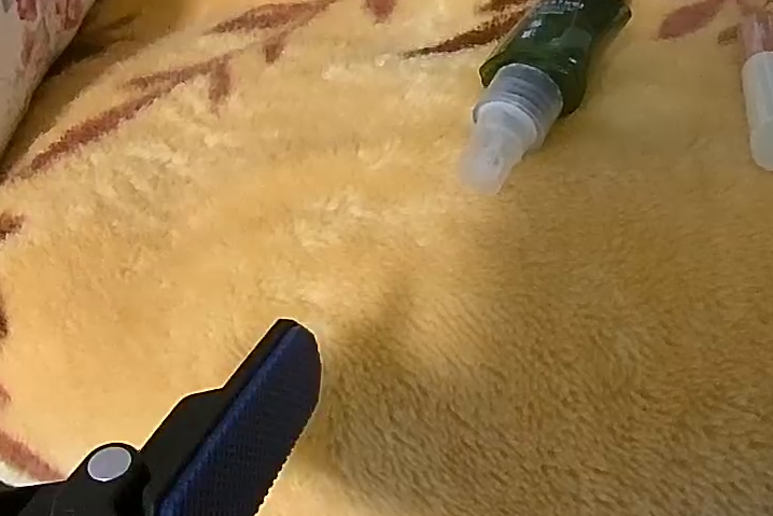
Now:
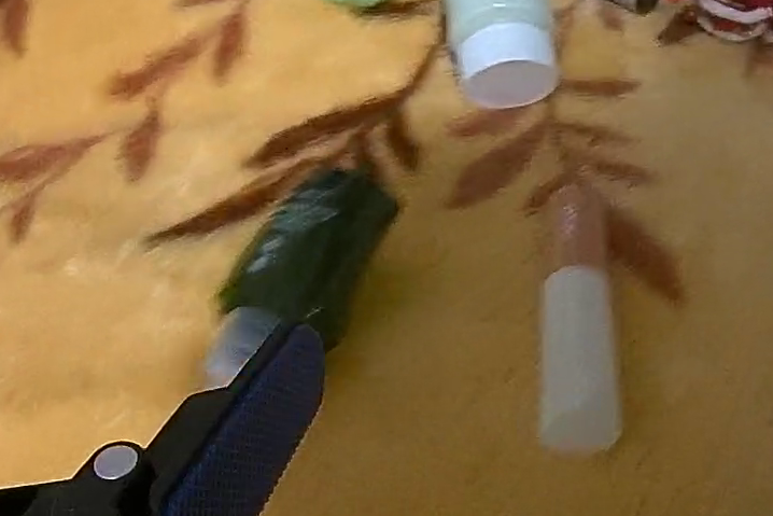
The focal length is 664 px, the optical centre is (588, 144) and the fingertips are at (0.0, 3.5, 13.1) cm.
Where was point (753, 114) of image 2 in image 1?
out of view
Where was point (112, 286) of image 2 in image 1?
[374, 79]
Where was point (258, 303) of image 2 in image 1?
[528, 61]
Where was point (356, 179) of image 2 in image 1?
out of view
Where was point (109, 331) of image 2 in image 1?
[375, 106]
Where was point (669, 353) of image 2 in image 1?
out of view
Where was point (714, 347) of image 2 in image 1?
out of view
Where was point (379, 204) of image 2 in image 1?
[614, 9]
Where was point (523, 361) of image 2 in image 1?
[729, 122]
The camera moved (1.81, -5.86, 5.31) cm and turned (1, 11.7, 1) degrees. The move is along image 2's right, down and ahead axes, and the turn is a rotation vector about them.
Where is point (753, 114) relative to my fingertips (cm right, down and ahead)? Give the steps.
Match in image 1: out of view, so can't triangulate
Estimated depth ≈ 26.4 cm
Right of the camera = (x − centre x) × depth ÷ focal length = (753 − 588) × 26.4 ÷ 664 = 6.6 cm
Down from the camera = (y − centre y) × depth ÷ focal length = (114 − 144) × 26.4 ÷ 664 = -1.2 cm
Offset = (right, down, depth) − fingertips = (6.6, -1.2, 26.4) − (0.0, 3.5, 13.1) = (6.6, -4.7, 13.3) cm
Would closing now pinch that exact spot? no
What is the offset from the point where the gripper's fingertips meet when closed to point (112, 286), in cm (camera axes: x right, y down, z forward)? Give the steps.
Match in image 1: (374, 79)
Lens distortion: too large to triangulate
Estimated depth ≈ 15.5 cm
Right of the camera ≈ -14.0 cm
Down from the camera ≈ 4.2 cm
Offset = (right, down, depth) − fingertips = (-14.0, 4.2, 15.5) − (0.0, 3.5, 13.1) = (-14.0, 0.7, 2.4) cm
Would closing now pinch that exact spot? no
